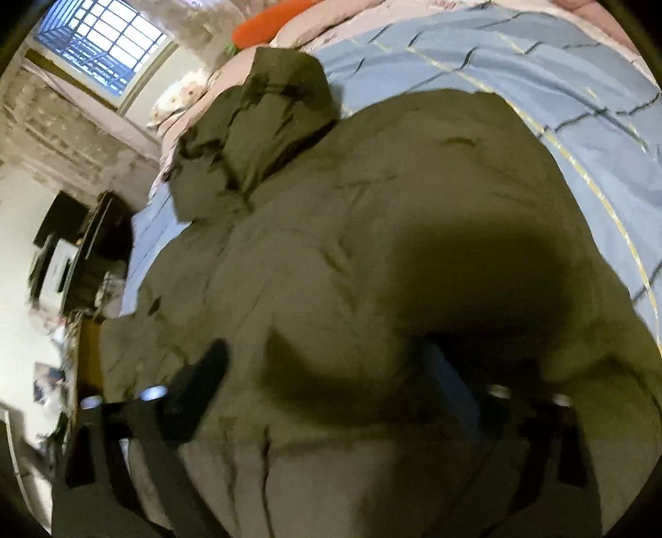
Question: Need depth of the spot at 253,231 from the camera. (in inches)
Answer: 7.5 in

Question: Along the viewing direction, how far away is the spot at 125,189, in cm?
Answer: 122.2 cm

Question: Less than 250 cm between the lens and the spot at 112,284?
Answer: yes

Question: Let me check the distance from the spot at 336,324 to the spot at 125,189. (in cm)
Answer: 182.6 cm

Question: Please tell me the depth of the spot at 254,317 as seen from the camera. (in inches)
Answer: 6.3 in

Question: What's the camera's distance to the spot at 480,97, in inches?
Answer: 5.8 in

